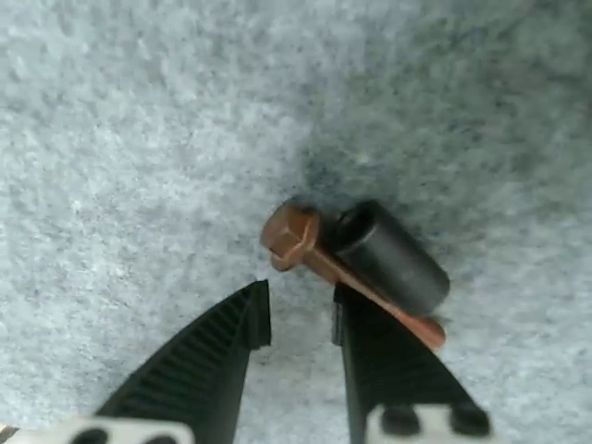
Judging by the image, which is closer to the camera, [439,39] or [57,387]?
[439,39]

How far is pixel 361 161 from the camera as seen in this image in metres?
0.12

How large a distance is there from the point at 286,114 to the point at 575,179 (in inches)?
3.03

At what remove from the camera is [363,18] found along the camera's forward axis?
0.10m

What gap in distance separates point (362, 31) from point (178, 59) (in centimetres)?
4.5

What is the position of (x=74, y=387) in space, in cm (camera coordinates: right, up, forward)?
(-9.6, -7.7, 19.1)

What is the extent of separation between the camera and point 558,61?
0.301 ft

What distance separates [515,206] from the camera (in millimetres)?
116

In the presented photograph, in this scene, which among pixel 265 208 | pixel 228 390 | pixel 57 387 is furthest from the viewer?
pixel 57 387

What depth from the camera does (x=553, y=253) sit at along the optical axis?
12.4 cm

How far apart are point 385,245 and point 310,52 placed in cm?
5.1

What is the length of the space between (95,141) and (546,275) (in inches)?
5.49

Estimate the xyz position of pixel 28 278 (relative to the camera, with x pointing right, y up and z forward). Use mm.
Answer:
(-95, -23, 155)

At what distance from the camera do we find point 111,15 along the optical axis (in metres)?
0.10

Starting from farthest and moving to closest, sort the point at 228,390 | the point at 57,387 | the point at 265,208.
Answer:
the point at 57,387
the point at 265,208
the point at 228,390

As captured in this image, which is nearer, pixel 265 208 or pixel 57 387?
pixel 265 208

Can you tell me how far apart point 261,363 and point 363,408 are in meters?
0.10

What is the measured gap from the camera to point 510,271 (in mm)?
129

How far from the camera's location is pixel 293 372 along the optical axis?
0.570ft

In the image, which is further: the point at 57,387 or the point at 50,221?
the point at 57,387

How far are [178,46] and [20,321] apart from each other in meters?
0.13

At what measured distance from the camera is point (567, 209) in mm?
115

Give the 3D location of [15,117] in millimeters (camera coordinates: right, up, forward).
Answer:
(-76, 28, 118)
